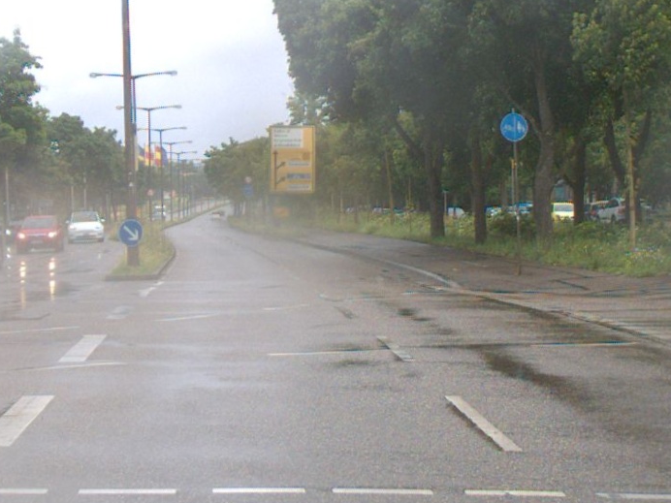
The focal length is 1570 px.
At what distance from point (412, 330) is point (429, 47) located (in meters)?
24.6

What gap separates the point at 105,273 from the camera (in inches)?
1416

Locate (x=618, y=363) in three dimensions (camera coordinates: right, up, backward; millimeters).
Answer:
(2654, -1004, -14943)

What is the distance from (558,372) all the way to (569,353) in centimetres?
165

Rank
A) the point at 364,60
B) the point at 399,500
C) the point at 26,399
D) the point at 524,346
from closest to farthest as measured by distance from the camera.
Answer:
the point at 399,500 → the point at 26,399 → the point at 524,346 → the point at 364,60

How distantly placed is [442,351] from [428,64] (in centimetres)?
2857

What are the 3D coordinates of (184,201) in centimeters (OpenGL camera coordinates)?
(-352, 112, -3624)

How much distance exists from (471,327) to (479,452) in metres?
9.83

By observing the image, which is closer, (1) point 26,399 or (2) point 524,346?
(1) point 26,399

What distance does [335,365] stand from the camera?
47.2ft

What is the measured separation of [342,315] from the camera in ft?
70.8

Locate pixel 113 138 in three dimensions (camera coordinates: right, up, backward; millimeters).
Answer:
(-5120, 2501, -35985)

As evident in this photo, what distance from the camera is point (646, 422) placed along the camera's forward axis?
36.8ft

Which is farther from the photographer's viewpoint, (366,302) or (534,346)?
(366,302)

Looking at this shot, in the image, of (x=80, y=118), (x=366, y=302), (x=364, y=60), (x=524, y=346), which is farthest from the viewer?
(x=364, y=60)

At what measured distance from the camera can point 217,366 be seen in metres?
15.1

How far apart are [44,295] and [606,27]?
1402cm

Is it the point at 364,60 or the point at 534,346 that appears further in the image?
the point at 364,60

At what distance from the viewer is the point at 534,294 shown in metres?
28.3

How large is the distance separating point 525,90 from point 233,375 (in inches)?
1497

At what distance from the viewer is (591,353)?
628 inches

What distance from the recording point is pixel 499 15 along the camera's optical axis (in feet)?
136

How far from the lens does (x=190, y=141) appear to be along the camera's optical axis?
3626cm
